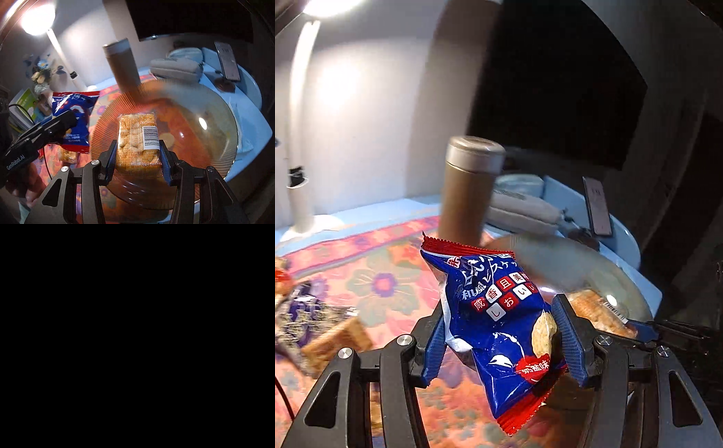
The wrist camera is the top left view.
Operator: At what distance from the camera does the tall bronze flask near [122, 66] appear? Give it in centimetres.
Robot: The tall bronze flask near [122, 66] sits about 24.0cm away.
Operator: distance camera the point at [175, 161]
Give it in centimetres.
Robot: 7.7cm.
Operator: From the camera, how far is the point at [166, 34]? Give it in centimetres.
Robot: Approximately 32.9cm.
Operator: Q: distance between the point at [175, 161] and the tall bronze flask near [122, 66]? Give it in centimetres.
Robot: roughly 23.8cm
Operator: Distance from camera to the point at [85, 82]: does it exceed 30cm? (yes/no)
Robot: yes
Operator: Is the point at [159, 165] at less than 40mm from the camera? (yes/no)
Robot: no
